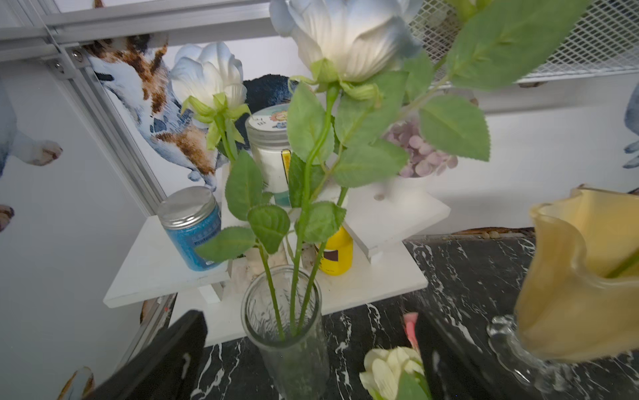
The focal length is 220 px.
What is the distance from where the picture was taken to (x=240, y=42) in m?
0.328

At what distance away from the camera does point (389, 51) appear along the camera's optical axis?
0.121m

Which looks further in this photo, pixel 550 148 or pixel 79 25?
pixel 550 148

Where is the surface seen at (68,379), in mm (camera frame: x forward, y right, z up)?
(320, -350, -248)

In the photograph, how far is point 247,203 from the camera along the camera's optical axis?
0.621 ft

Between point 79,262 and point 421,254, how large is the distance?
1.977ft

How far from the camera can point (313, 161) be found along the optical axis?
0.543 feet

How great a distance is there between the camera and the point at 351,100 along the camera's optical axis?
150mm

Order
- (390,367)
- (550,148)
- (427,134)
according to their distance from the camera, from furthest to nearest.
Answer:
(550,148), (390,367), (427,134)

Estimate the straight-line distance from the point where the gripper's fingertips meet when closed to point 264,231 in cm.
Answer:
7.6

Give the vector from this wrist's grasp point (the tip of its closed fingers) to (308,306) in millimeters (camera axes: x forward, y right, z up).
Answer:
(133, -5, -56)

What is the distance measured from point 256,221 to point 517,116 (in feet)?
1.509

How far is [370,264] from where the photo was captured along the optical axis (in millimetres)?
443

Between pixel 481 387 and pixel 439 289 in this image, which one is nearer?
pixel 481 387

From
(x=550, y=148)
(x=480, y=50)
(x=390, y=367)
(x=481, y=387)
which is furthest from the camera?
(x=550, y=148)

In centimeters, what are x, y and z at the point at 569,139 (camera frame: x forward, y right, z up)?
(38.7, 44.7, 9.0)

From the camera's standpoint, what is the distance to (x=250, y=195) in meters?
0.191

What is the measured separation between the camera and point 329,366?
0.328 meters

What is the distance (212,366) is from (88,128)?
414mm

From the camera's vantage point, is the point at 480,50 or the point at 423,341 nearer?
the point at 423,341

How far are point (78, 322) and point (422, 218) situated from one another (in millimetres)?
534

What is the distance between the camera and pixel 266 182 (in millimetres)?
244

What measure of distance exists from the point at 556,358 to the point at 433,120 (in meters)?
0.344

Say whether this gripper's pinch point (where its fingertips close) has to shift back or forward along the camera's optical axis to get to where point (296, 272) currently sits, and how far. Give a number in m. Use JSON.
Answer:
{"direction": "forward", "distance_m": 0.114}

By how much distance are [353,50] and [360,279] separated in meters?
0.381

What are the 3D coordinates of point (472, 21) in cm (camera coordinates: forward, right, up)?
(12.2, 8.7, 8.9)

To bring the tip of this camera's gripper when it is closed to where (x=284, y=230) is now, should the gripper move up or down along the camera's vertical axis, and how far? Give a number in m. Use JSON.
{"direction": "up", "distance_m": 0.024}
